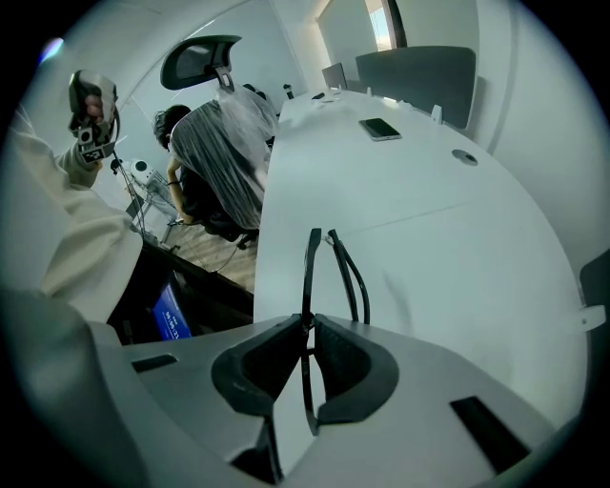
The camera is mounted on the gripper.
I'm wondering how far point (394, 236) is from point (322, 230). Give it in cm. Tell me briefly. Approximately 10.5cm.
Point (414, 303) from point (404, 132), distance? Give it in cm. Tell me briefly. Straight line: 43.6cm.
Can you tell how far point (404, 132) is from the camera? Give it in cm. Tell me briefly. Around 29.1cm.
Please verify whether the lens is less than 80cm from point (234, 155). Yes.
When you look at this photo, can you tell me which of the two, point (239, 131) or point (377, 228), is positioned farther away from the camera that took it? Tell me briefly. Farther: point (239, 131)
Estimate depth: point (414, 303). Give it in cm. Tell me briefly. Its depth is about 13.3cm.
How far does point (322, 230) lie from the point of view of this shot? Give it in cm. Tell me briefly. 22.0cm from the camera.
